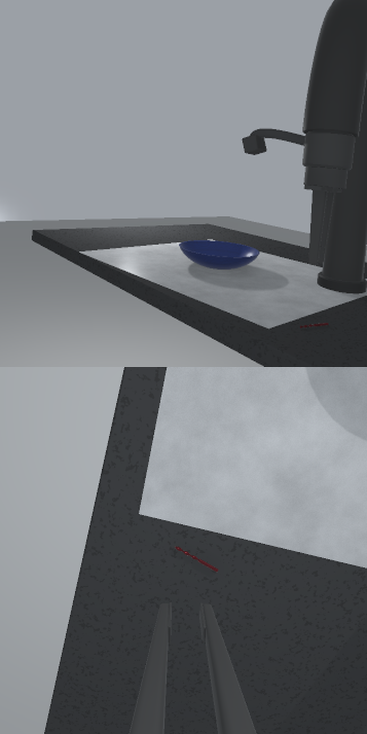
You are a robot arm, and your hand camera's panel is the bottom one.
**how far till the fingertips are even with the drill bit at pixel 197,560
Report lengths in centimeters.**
8.7 cm

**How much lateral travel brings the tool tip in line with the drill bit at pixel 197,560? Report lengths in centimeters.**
1.5 cm to the right

